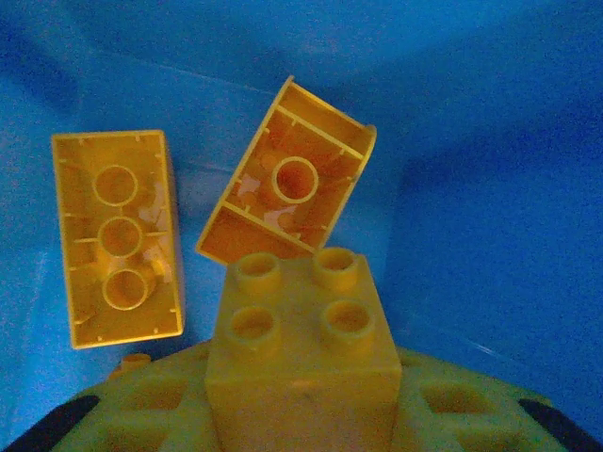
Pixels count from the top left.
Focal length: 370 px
I want the one farther from the camera, point (424, 345) or the yellow brick located at (302, 357).
Answer:
Point (424, 345) is more distant.
How far does point (170, 132) sit from the yellow brick located at (302, 357) in cm?
Answer:
10.4cm or so.
Along the viewing direction, how far away is point (133, 58) in cm?
Answer:
Its depth is about 13.0cm.
Range to point (91, 345) in cm?
Answer:
Maybe 10.7cm.
Depth estimate for point (19, 205), please. [cm]
Answer:
Estimated at 12.4cm.
Give me the range from the camera to point (170, 132). [cm]
Answer:
Approximately 13.4cm.
Estimate how far from the lens point (84, 352) is. [cm]
Answer:
About 12.9cm from the camera.
I want to know how far point (8, 179) is from the camera. [cm]
Answer:
That's 11.7cm.
